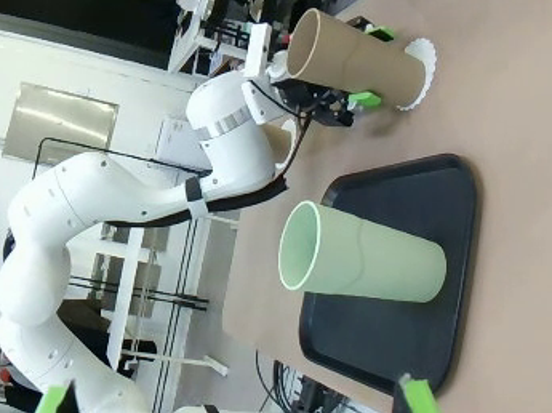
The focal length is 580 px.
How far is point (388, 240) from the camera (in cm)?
54.2
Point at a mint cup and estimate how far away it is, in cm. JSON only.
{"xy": [335, 253], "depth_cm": 51.0}
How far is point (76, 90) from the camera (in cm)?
441.3
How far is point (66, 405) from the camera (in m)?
0.120
